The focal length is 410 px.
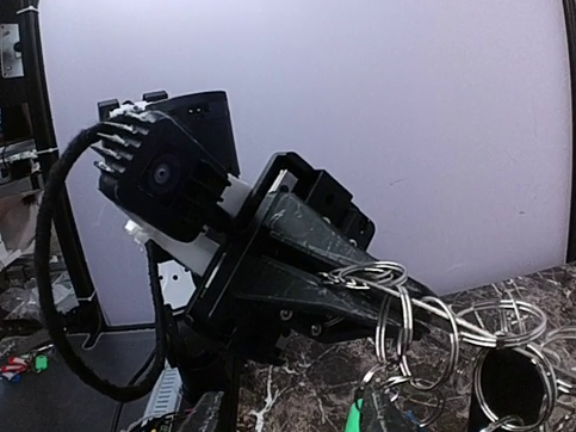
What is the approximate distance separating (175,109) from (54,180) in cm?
11.8

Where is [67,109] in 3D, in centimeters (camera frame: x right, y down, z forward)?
(-37.9, -18.0, 61.5)

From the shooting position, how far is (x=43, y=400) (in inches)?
20.56

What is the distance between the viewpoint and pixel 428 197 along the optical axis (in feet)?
2.33

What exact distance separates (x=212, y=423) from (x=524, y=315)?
659 millimetres

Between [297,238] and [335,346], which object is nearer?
[297,238]

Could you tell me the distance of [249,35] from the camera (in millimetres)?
611

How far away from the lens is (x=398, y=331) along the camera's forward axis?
135mm

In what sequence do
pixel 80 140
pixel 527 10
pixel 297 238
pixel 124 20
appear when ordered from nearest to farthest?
pixel 80 140
pixel 297 238
pixel 124 20
pixel 527 10

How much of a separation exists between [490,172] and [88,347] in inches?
32.23

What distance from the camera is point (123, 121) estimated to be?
13.8cm

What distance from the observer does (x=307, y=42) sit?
0.62m

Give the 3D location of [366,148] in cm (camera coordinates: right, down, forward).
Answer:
(13.3, -11.4, 67.7)

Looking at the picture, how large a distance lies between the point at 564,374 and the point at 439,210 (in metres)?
0.37

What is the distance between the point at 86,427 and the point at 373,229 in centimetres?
49.6

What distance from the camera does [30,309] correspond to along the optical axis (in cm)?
77.8

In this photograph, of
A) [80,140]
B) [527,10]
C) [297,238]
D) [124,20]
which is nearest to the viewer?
[80,140]

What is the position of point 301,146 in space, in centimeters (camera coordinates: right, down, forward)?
(2.2, -11.5, 66.7)

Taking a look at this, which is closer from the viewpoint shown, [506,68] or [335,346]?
[335,346]

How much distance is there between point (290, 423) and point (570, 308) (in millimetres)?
498

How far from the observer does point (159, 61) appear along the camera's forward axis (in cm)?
61.0

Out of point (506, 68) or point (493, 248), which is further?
point (493, 248)

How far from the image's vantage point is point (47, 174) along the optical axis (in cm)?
63.0
